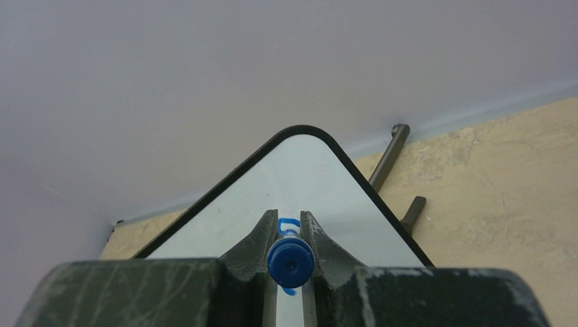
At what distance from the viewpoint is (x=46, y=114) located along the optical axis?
22.88 inches

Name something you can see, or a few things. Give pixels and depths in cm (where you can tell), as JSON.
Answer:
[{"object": "fresh blue stroke", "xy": [282, 221]}, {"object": "blue marker", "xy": [291, 261], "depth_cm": 8.4}]

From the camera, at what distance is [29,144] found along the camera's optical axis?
656mm

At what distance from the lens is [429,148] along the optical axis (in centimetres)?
46.3

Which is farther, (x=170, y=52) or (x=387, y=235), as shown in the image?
(x=170, y=52)

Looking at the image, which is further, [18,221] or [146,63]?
[18,221]

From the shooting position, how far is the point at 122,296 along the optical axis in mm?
32

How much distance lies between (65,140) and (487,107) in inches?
32.10

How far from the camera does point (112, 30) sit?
436 millimetres

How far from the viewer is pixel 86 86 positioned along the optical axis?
1.706 feet

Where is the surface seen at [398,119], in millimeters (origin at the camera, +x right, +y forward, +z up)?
(175, 499, 81)

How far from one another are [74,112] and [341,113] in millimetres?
512

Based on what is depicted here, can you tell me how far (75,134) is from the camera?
0.615 meters

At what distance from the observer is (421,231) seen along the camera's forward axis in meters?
0.387

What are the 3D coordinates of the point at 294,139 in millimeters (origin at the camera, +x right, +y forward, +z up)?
(0, 179, 17)

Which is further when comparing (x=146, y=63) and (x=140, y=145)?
(x=140, y=145)

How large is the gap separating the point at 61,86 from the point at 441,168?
659 millimetres

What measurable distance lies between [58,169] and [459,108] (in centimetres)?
88.4
